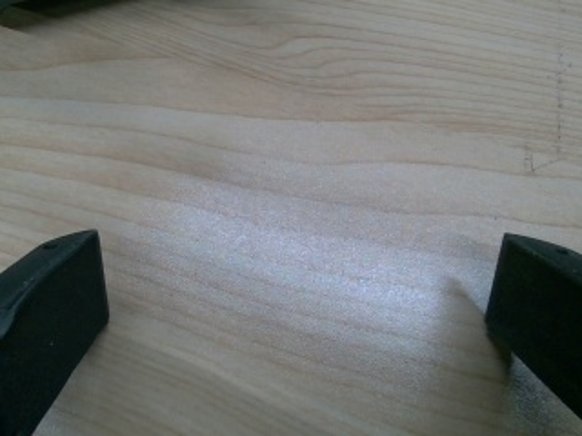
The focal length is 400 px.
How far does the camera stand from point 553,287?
7.6 centimetres

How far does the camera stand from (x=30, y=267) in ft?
0.227

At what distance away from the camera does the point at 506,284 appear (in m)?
0.088

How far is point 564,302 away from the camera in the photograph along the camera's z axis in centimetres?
7.4

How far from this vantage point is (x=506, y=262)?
88 millimetres

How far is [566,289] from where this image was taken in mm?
74
